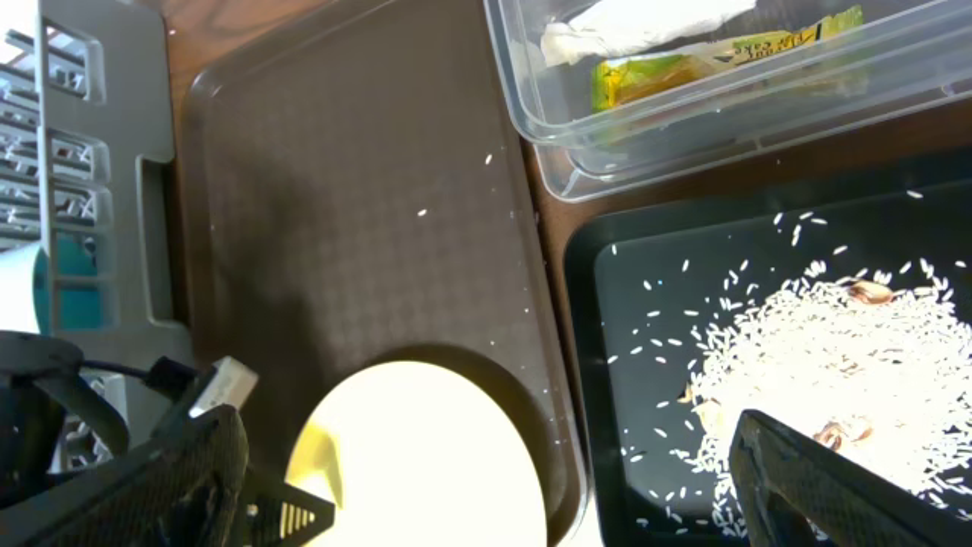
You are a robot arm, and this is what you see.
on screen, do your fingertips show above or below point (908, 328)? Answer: The fingertips appear below point (908, 328) in the image.
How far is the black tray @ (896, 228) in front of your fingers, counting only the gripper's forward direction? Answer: Something like 0.156 m.
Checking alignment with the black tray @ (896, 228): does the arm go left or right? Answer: I'm going with right.
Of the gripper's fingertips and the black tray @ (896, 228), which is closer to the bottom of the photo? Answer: The gripper's fingertips are closer to the bottom edge than the black tray @ (896, 228).
